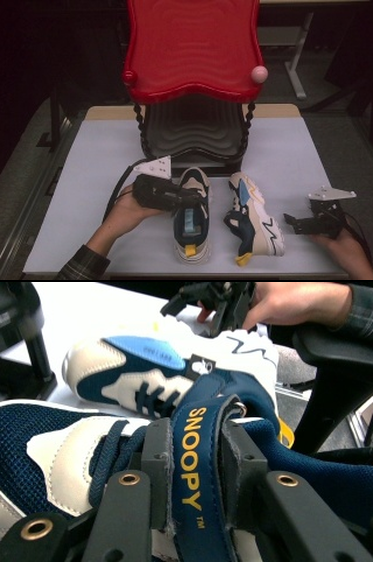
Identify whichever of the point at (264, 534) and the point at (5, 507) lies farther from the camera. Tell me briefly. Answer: Farther: the point at (5, 507)
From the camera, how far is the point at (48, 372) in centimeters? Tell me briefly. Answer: Approximately 25.5 cm.
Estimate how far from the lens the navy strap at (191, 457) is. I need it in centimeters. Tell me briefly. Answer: Somewhere near 8.8 cm.
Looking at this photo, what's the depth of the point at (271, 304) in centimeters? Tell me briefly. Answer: Roughly 34.4 cm.
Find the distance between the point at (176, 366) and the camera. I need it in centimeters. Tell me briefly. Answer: About 21.6 cm.
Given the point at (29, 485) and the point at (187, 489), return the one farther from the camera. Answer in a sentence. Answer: The point at (29, 485) is further.
